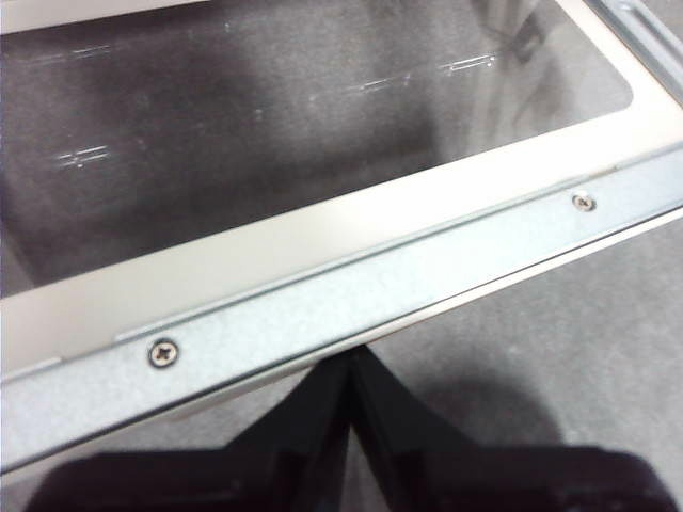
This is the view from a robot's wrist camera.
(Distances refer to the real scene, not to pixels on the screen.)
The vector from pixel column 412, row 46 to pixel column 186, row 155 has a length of 127 mm.
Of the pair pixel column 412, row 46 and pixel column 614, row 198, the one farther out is pixel column 412, row 46.
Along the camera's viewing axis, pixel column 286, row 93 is 227 mm out.
